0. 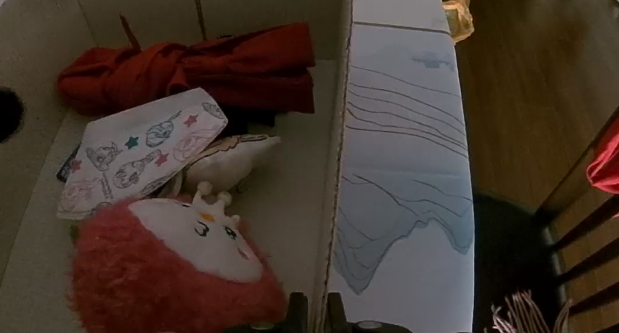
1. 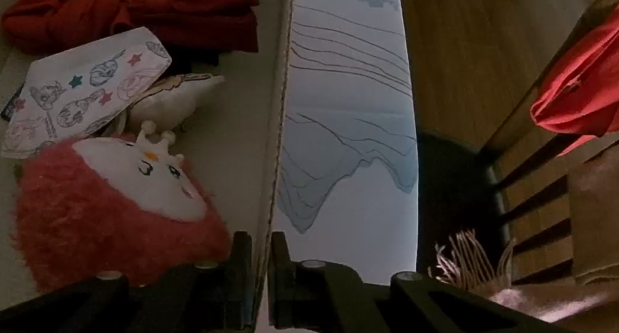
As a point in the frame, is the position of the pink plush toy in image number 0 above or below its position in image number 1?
Below
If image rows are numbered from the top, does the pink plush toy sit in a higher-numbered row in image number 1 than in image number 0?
No
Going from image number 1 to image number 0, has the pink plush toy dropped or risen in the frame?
Dropped
